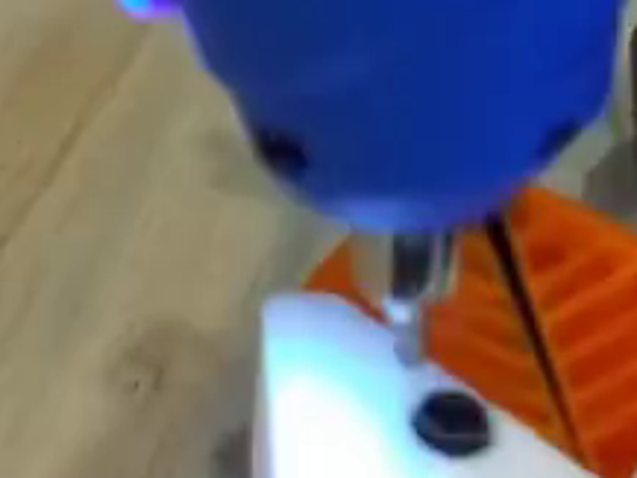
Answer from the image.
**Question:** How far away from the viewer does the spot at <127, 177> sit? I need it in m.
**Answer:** Somewhere near 0.442 meters.

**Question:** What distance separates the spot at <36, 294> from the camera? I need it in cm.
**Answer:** I'd say 38.5 centimeters.

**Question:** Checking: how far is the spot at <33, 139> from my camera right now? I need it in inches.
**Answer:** Depth: 17.8 inches.

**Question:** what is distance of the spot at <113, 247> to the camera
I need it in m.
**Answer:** Around 0.408 meters.

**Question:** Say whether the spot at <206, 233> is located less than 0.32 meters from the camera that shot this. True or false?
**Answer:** False.

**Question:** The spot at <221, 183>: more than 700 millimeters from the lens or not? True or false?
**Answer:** False.

